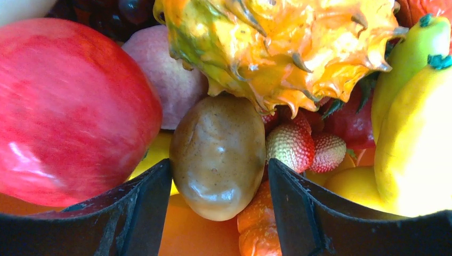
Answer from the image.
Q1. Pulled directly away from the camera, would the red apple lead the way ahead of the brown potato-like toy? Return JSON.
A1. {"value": "no"}

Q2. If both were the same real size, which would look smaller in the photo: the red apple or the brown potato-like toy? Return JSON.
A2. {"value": "the brown potato-like toy"}

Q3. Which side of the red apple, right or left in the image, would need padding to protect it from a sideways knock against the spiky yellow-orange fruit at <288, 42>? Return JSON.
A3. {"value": "right"}

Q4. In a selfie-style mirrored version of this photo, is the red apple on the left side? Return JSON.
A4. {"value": "no"}

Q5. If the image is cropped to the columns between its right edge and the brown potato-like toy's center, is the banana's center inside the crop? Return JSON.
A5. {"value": "yes"}

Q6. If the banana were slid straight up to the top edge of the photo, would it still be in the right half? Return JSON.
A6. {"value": "yes"}

